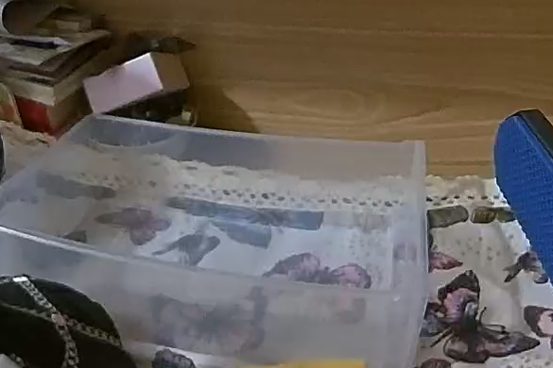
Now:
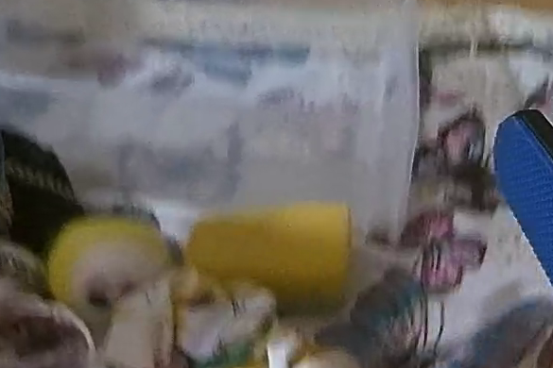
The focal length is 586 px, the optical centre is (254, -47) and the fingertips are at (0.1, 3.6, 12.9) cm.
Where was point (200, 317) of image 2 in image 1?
out of view
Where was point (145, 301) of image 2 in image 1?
out of view
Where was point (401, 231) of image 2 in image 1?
out of view
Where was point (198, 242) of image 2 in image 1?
out of view
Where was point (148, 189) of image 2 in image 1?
[182, 341]
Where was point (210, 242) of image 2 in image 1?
out of view
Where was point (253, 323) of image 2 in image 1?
out of view
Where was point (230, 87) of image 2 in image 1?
[252, 249]
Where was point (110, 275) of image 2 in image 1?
out of view
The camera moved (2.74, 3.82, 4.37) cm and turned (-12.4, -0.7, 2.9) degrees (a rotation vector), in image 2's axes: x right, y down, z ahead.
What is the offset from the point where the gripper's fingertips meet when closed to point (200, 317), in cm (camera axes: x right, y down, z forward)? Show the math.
In image 1: out of view, so can't triangulate
Depth ≈ 16.0 cm
Right of the camera ≈ -1.7 cm
Down from the camera ≈ 11.6 cm
Offset = (right, down, depth) - fingertips = (-1.7, 11.6, 16.0) - (0.1, 3.6, 12.9) = (-1.8, 8.0, 3.1) cm
Is that point where the fingertips would close? no
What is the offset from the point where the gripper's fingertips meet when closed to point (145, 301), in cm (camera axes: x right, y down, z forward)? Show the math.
In image 1: out of view, so can't triangulate
Depth ≈ 16.3 cm
Right of the camera ≈ -3.5 cm
Down from the camera ≈ 11.3 cm
Offset = (right, down, depth) - fingertips = (-3.5, 11.3, 16.3) - (0.1, 3.6, 12.9) = (-3.6, 7.7, 3.4) cm
Is that point where the fingertips would close? no
